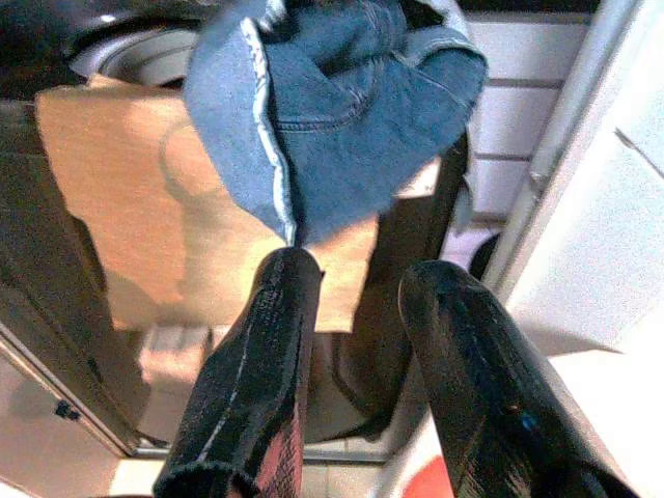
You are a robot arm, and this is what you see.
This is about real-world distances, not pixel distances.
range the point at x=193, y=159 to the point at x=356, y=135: 16cm.
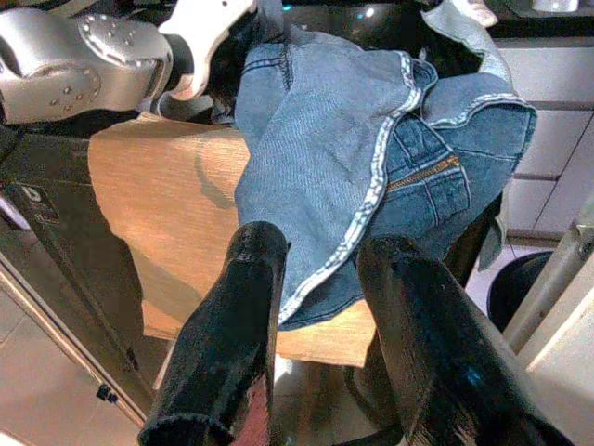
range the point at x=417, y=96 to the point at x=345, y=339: 30cm.
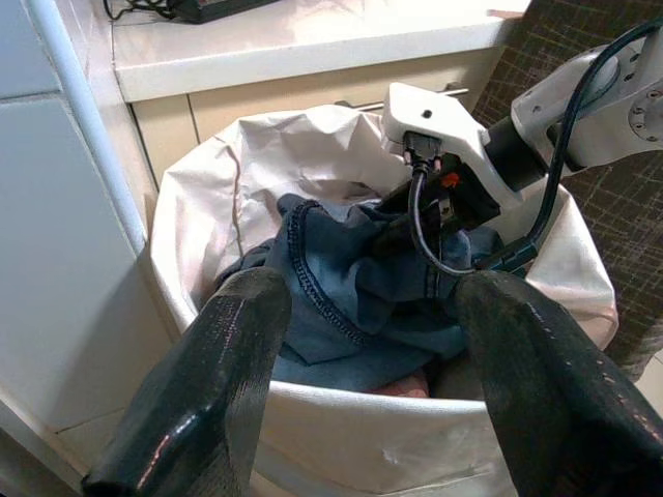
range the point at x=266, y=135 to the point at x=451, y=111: 25cm.
